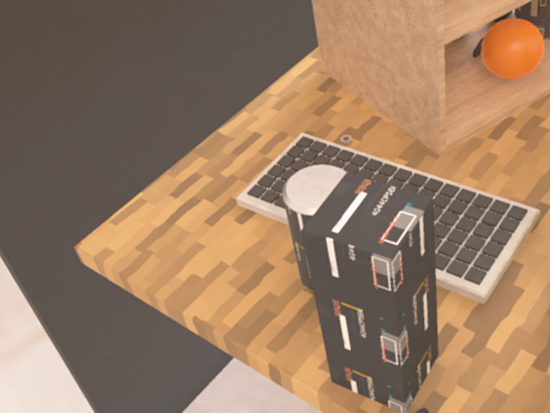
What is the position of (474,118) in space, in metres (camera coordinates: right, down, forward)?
(0.237, -0.104, 0.906)

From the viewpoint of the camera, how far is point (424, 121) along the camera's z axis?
875 millimetres

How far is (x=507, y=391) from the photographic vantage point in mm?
650

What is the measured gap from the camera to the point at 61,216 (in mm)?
1124

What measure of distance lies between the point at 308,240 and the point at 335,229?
0.075 feet

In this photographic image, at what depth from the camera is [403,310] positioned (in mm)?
569

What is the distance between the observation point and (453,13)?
811 mm

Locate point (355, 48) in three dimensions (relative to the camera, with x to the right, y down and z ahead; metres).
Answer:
(0.098, -0.192, 0.935)

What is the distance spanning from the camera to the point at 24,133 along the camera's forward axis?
3.360 ft

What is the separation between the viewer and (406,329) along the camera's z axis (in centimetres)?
58.7

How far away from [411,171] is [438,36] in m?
0.152

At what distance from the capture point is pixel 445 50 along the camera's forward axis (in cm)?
101.8

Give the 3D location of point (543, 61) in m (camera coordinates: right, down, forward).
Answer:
(0.340, -0.184, 0.966)

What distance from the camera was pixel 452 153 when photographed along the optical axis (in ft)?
2.889

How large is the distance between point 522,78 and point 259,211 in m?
0.376
